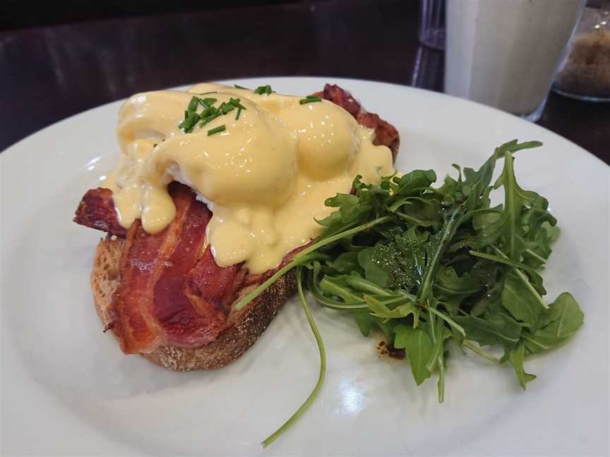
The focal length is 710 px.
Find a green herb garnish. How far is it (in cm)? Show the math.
Pixel: (442, 268)
Edges: (301, 251), (572, 296)
Apparent size = √((572 − 301)² + (296 − 251)²) = 275 px
Real size ≈ 10.2 cm
Distance from the camera = focal length × real size ÷ apparent size = 710 × 10.2 ÷ 275 = 26.3 cm
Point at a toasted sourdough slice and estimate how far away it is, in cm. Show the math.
Pixel: (210, 352)
Edges: (91, 287), (262, 332)
Apparent size = √((262 − 91)² + (332 − 287)²) = 177 px
Real size ≈ 6.7 cm
Distance from the camera = focal length × real size ÷ apparent size = 710 × 6.7 ÷ 177 = 26.9 cm
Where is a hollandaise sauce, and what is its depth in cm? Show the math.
Pixel: (241, 166)
Edges: (120, 160), (391, 173)
Apparent size = √((391 − 120)² + (173 − 160)²) = 271 px
Real size ≈ 10.6 cm
Distance from the camera = focal length × real size ÷ apparent size = 710 × 10.6 ÷ 271 = 27.8 cm
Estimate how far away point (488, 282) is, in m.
0.259
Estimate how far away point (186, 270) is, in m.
0.264
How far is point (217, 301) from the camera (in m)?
0.260
